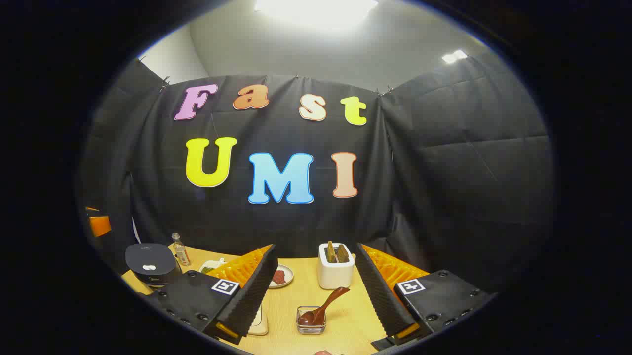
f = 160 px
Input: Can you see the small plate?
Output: Yes
